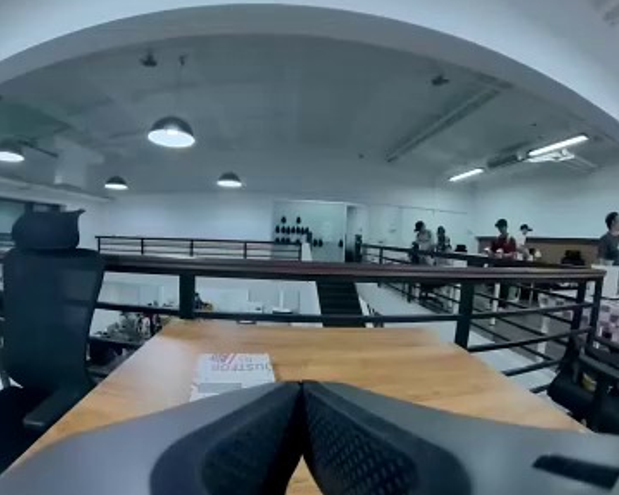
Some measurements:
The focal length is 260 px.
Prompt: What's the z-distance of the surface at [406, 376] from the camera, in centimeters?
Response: 62.0 centimeters

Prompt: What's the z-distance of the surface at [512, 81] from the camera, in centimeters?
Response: 133.4 centimeters

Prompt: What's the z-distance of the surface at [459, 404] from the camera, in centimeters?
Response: 49.0 centimeters

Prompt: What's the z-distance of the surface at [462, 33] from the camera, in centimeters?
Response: 110.6 centimeters

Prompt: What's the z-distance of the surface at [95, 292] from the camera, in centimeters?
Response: 80.5 centimeters

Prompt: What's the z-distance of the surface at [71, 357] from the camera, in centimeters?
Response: 72.8 centimeters

